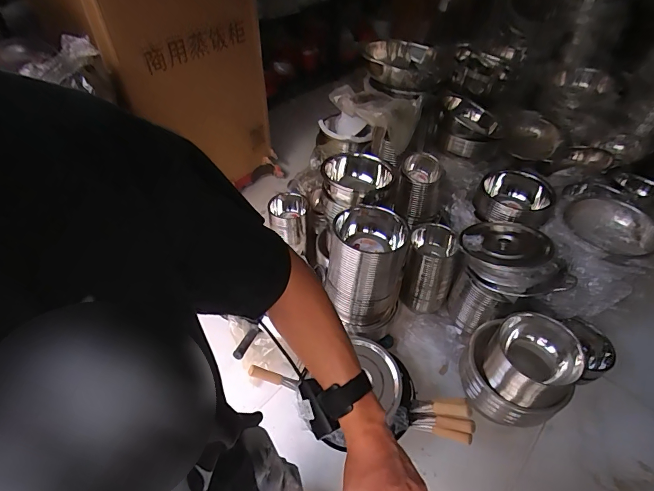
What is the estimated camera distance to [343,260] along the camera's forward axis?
1266 mm

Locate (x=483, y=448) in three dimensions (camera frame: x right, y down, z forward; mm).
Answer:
(495, 641, 1224)

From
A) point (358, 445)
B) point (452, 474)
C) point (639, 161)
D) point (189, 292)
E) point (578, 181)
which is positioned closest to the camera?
point (189, 292)

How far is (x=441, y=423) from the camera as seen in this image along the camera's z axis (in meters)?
1.193

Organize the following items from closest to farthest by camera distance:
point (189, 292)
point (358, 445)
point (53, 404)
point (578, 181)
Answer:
point (53, 404)
point (189, 292)
point (358, 445)
point (578, 181)

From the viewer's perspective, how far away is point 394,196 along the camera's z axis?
169.6 centimetres

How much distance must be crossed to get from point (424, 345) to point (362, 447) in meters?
1.217

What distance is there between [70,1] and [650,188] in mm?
2617

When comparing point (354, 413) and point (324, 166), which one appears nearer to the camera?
point (354, 413)

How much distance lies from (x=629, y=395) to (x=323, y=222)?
55.24 inches

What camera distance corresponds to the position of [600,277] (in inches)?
51.73

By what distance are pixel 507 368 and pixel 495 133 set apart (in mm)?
1278

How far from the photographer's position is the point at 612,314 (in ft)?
4.662

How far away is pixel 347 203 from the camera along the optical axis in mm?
1456

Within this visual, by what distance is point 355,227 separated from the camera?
1290 millimetres

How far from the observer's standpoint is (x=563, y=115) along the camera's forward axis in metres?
2.357

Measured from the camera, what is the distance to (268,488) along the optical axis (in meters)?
0.605

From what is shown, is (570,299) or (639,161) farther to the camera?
(639,161)

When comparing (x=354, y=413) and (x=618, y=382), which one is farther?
(x=618, y=382)

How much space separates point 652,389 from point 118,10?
8.299 ft

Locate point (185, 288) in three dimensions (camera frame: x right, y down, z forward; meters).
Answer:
(-0.124, 0.038, 0.338)

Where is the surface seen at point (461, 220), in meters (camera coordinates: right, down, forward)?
(0.567, -0.104, 1.634)

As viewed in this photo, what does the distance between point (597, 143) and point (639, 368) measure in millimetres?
1243
